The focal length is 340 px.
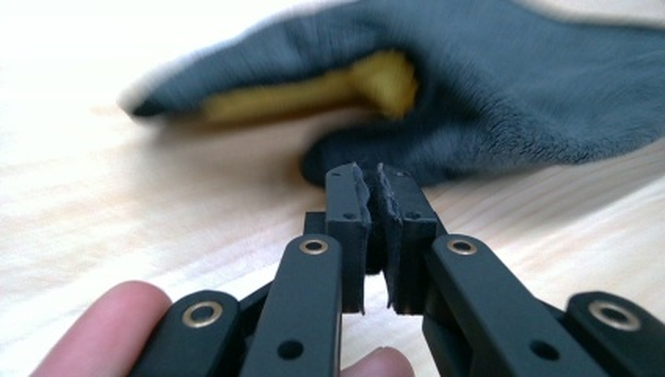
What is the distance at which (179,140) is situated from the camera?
16.5 cm

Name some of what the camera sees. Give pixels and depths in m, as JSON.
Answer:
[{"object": "yellow underside", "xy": [345, 82], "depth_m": 0.164}]

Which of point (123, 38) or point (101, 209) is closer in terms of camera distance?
point (101, 209)

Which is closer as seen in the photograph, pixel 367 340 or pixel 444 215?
pixel 367 340

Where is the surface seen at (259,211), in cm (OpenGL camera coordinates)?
(-3.2, -1.0, -14.9)

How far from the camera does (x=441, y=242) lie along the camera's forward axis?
73 mm

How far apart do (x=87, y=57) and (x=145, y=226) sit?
0.396 feet

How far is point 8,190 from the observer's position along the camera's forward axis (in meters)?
0.138

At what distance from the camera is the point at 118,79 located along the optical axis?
18.3cm

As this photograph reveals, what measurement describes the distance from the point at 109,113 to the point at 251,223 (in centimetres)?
9.6

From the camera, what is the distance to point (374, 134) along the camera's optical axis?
0.161 metres

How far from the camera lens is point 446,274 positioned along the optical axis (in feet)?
0.212

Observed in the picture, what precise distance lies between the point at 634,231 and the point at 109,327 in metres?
0.227

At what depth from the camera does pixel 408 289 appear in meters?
0.080

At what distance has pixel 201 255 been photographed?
134 millimetres

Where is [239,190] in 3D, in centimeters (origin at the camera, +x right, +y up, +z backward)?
(-4.2, -0.1, -15.4)

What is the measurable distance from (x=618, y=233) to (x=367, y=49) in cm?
15.7

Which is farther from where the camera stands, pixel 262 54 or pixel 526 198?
pixel 526 198
